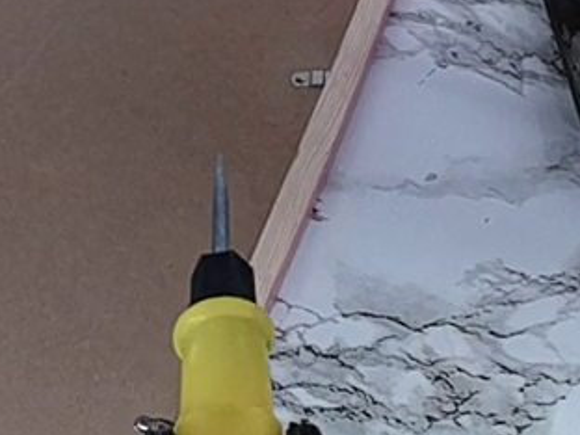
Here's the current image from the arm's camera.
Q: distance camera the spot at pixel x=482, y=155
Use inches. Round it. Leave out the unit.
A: 12
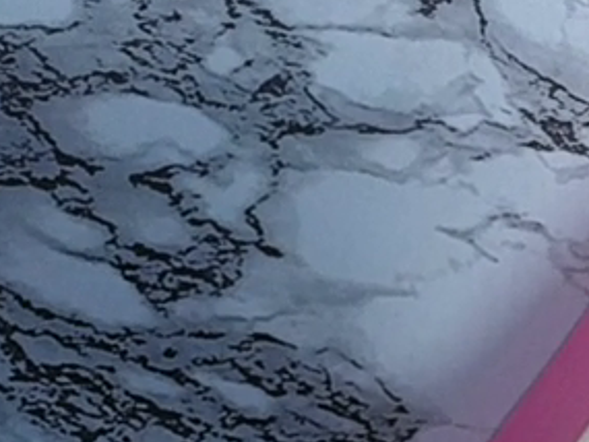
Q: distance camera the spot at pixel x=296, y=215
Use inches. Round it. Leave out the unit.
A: 4
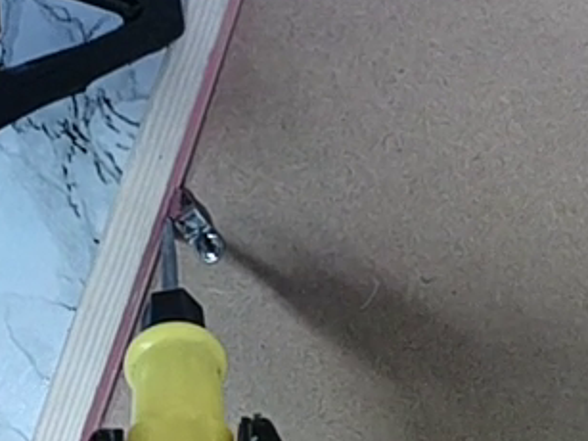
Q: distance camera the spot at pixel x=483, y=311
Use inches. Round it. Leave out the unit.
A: 6
